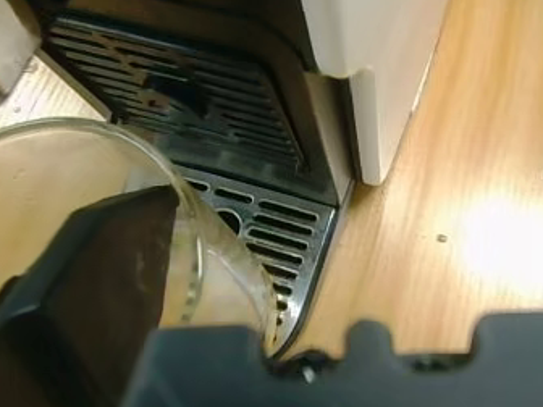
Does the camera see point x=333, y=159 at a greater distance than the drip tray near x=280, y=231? No
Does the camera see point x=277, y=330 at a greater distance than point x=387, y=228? No
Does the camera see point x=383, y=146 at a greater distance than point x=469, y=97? No
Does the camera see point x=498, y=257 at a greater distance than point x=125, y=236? Yes
